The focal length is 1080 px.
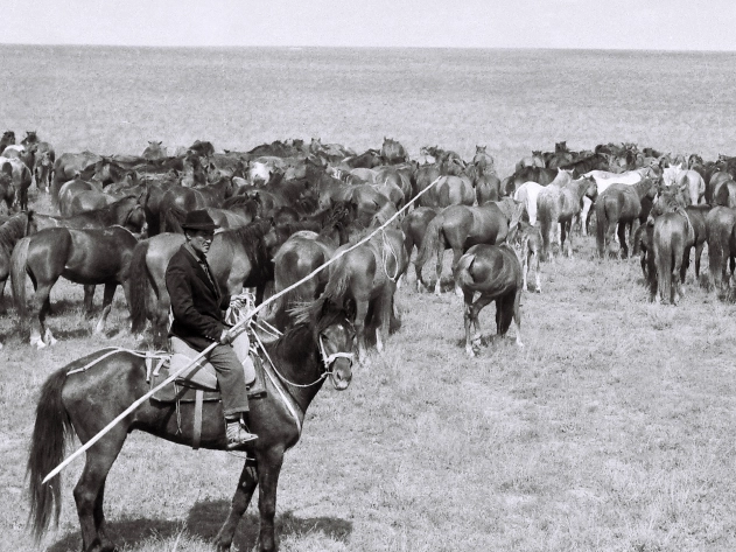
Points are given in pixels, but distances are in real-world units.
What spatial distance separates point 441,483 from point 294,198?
36.6 ft

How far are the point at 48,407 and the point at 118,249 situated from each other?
7527mm

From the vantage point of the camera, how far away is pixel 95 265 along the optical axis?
1491 cm

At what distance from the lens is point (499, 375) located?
13524 millimetres

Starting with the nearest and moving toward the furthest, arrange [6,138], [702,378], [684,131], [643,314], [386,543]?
[386,543], [702,378], [643,314], [6,138], [684,131]

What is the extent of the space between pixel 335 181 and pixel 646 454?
13.2 meters

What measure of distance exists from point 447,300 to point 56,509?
35.0ft

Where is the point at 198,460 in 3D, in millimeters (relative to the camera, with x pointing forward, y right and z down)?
(10495, -1598, 1756)

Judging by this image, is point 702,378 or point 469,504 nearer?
point 469,504

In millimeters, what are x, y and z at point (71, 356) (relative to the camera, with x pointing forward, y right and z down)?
(14101, -3733, 1018)

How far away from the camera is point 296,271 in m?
14.2

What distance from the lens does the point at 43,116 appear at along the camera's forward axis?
59.2m

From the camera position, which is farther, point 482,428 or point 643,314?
point 643,314

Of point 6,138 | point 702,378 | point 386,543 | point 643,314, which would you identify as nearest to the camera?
point 386,543

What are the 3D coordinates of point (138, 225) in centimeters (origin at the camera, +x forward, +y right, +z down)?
(1868, -386, -85)

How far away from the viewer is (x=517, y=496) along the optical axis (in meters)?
9.63

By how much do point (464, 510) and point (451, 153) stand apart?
69.7 ft

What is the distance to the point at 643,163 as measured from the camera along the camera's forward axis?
3083 cm

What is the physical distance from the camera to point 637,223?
23.3 m

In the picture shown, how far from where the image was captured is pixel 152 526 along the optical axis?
29.1 feet

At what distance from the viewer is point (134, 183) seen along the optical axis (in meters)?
23.3

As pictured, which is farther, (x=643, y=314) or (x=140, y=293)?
(x=643, y=314)

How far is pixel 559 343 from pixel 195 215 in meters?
8.42
